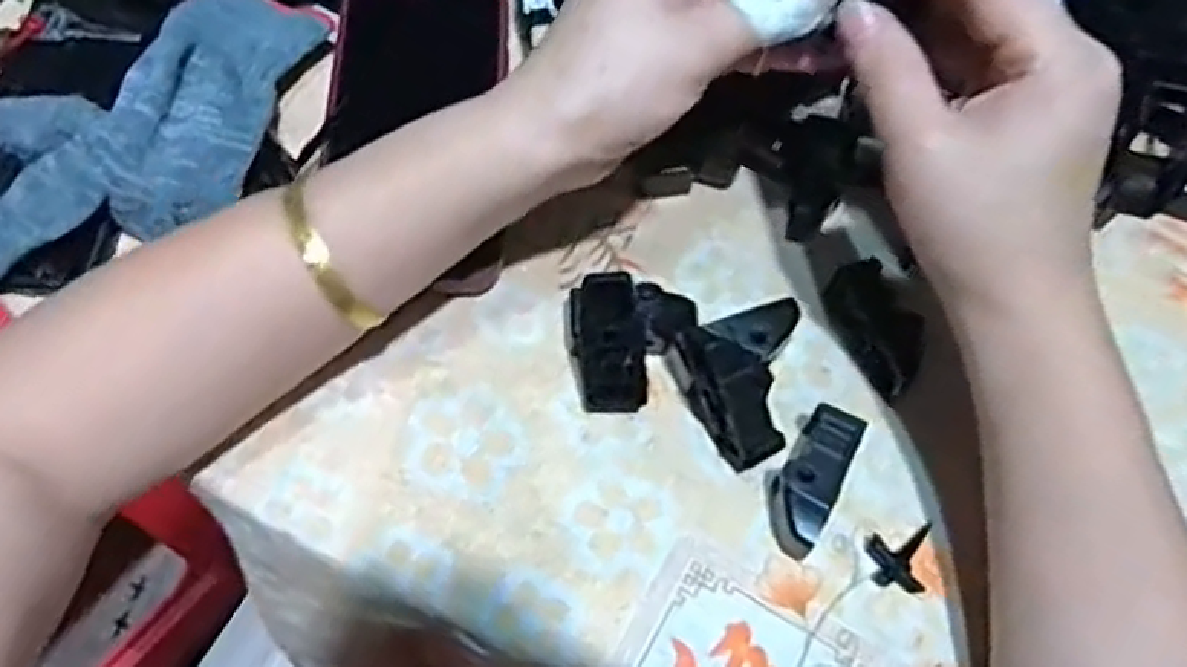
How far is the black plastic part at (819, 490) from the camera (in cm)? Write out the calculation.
Opposite edges: (847, 412), (781, 551)
True size: about 5.3 cm
Apparent size = sqrt((847 - 781)^2 + (551 - 412)^2) = 154 px
Focal length: about 990 px
Distance = focal length * true size / apparent size = 990 * 5.3 / 154 = 34.1 cm
